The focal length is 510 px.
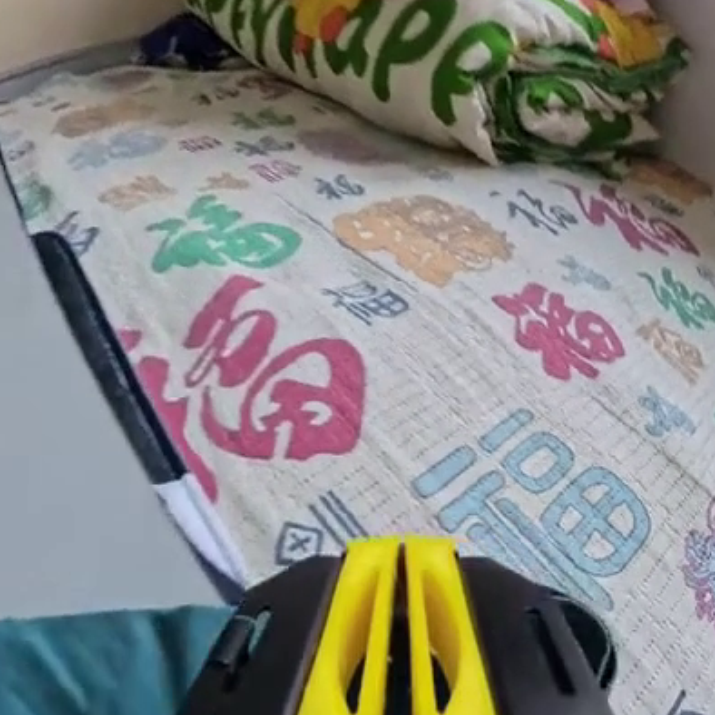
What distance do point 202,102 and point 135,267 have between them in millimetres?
776

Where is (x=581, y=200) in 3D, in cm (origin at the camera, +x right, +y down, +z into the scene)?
(43.6, -34.0, 98.3)

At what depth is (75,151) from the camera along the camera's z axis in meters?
0.987

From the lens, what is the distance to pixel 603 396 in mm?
547

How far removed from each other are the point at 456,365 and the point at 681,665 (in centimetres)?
37.2

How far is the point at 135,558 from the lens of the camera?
1.123ft

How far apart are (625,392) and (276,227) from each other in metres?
0.513

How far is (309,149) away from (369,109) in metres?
0.191

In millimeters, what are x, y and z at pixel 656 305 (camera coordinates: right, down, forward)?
(453, -107, 726)

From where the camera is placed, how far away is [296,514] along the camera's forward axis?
394mm

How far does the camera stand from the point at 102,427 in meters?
0.433

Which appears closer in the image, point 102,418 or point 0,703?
point 0,703

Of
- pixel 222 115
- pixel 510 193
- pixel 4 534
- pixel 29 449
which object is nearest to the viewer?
pixel 4 534

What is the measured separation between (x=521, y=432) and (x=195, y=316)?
0.375 metres

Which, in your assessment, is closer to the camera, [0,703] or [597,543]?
[0,703]

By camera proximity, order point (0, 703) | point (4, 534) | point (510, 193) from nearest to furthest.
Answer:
point (0, 703) < point (4, 534) < point (510, 193)

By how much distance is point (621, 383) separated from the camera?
0.569 metres

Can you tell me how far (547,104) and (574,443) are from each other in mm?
804

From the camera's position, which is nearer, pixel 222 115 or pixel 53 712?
pixel 53 712

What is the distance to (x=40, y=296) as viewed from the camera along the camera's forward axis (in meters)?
0.578

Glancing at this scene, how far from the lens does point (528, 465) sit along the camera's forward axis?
459mm

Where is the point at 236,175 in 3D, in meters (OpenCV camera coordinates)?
(-0.205, -0.323, 0.878)

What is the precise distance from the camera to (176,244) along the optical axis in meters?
0.694
